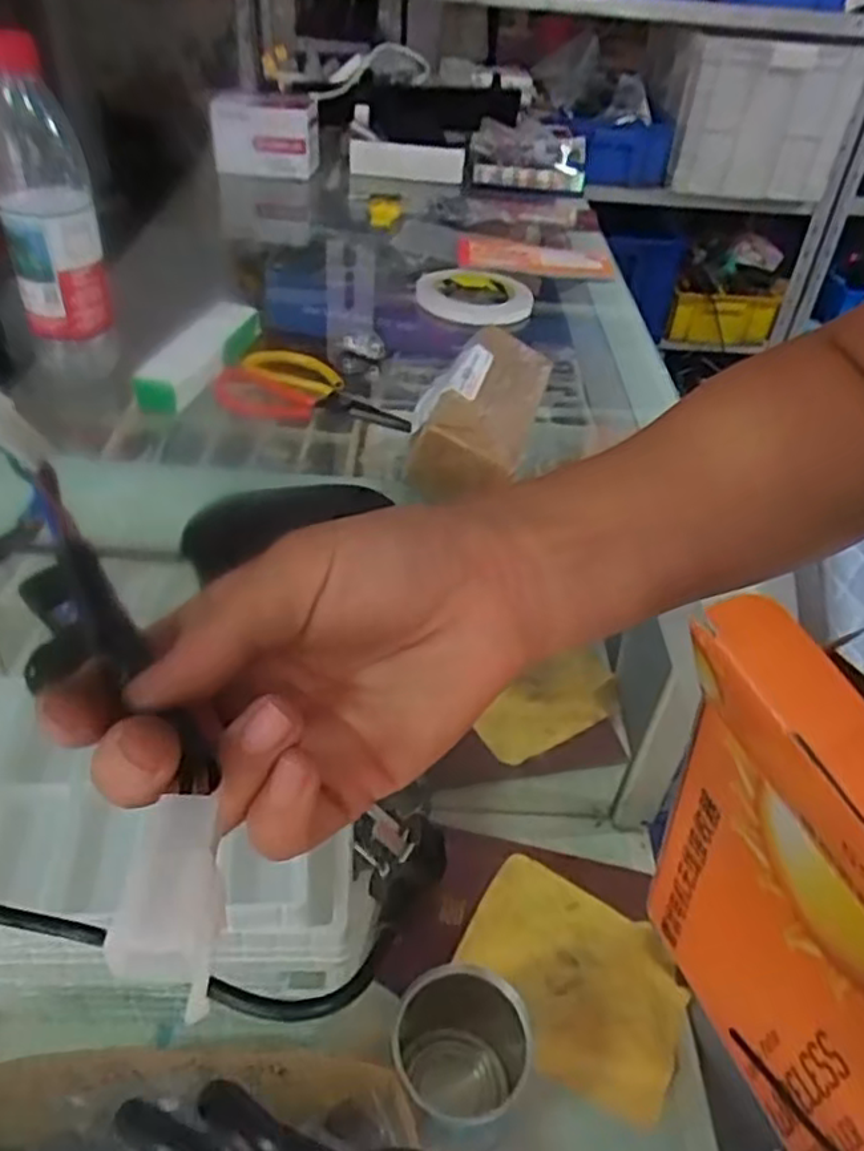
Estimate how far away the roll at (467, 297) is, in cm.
82.6
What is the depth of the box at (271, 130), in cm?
111.5
